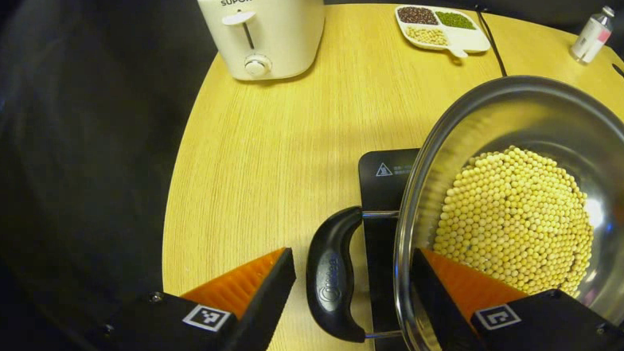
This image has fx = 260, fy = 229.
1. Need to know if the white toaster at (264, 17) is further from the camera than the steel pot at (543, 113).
yes
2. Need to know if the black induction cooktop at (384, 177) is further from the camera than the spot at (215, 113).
no
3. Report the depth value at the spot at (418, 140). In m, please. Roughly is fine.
The spot at (418, 140) sits 0.27 metres from the camera.
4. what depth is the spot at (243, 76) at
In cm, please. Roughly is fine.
From the lens, the spot at (243, 76) is about 32 centimetres away.
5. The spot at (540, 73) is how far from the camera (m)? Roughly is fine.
In this image, the depth of the spot at (540, 73) is roughly 0.27 metres.
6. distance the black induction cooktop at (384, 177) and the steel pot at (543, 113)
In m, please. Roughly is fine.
The distance separating the black induction cooktop at (384, 177) and the steel pot at (543, 113) is roughly 0.16 metres.
